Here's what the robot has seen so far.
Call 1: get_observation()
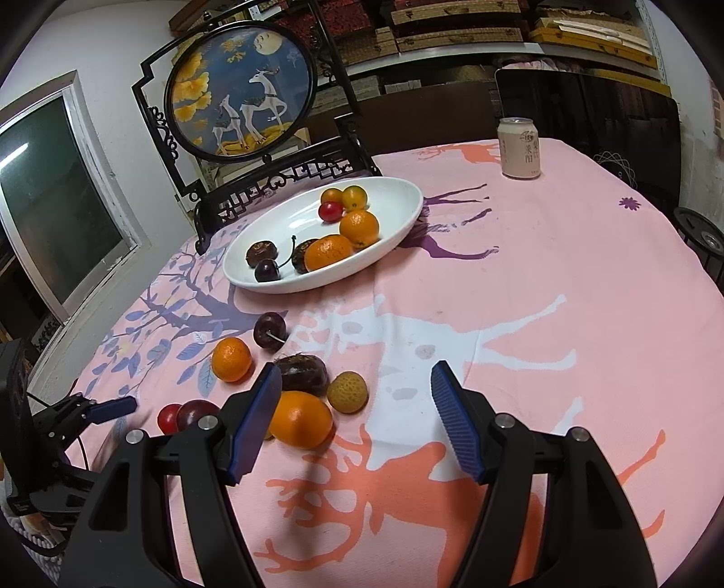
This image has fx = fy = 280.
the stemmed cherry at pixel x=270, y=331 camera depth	8.5 inches
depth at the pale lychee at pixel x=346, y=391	6.2 inches
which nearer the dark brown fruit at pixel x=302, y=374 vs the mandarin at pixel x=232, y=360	the dark brown fruit
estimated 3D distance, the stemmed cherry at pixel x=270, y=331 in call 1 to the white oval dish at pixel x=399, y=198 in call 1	9.2 inches
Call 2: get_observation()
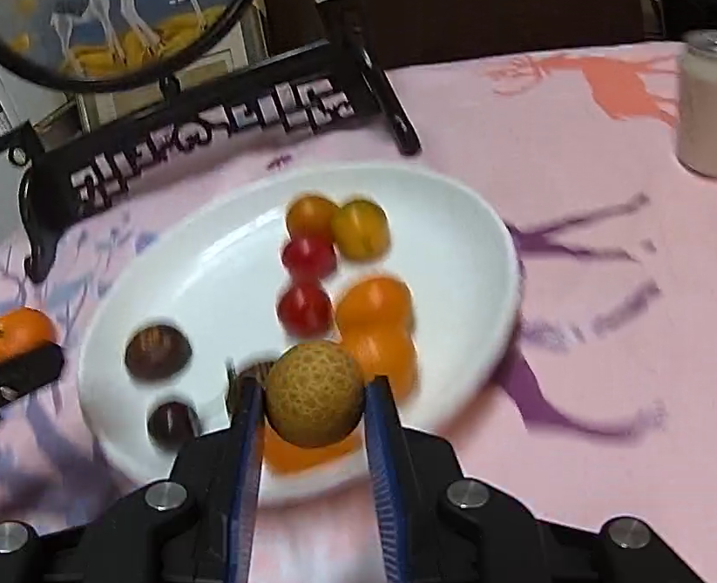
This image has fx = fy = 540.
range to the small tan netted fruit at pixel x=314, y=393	4.8 inches
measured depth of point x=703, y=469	7.2 inches
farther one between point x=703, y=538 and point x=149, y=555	point x=703, y=538
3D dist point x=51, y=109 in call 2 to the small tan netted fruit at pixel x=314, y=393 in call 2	62.1 inches
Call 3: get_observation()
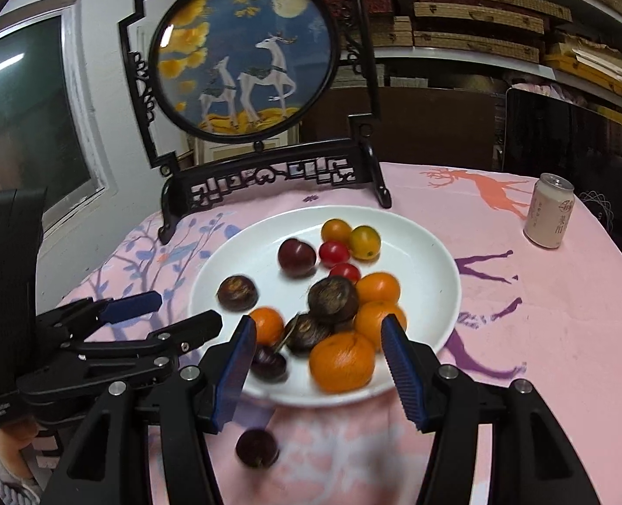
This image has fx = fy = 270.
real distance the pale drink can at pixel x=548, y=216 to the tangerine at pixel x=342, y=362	12.3 inches
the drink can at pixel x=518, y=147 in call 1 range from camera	12.1 inches
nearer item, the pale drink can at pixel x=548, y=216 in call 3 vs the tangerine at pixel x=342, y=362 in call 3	the tangerine
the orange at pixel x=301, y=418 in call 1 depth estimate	5.6 inches
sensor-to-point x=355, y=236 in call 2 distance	12.7 inches
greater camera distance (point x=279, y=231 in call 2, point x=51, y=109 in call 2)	point x=51, y=109 in call 2
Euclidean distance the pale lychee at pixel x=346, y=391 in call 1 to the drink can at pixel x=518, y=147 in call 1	15.2 inches
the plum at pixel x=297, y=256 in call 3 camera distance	10.7 inches
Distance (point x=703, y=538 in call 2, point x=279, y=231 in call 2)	12.7 inches
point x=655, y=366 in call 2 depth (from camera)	9.0 inches
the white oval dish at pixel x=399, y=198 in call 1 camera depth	13.5 inches
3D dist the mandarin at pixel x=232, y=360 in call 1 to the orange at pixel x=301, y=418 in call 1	3.6 inches
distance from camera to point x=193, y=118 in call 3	14.4 inches
